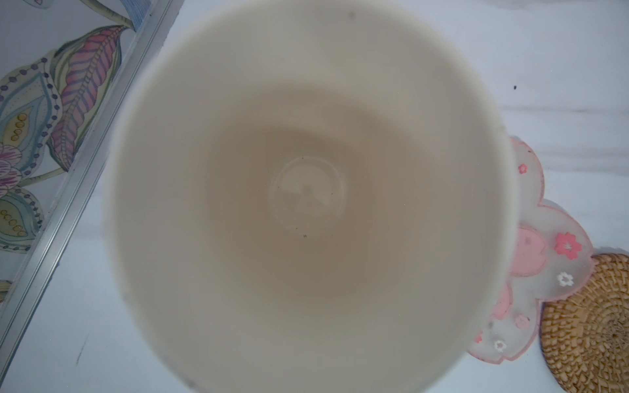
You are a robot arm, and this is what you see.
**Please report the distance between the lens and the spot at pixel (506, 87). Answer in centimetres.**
The depth is 17.0 cm.

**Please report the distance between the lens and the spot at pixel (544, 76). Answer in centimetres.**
The depth is 17.1 cm.

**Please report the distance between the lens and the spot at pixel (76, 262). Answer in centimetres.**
The depth is 16.2 cm.

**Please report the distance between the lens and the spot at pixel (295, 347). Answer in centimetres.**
The depth is 6.9 cm.

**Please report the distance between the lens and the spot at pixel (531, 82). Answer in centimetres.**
The depth is 17.0 cm.

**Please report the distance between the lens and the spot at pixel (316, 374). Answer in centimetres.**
The depth is 6.0 cm.

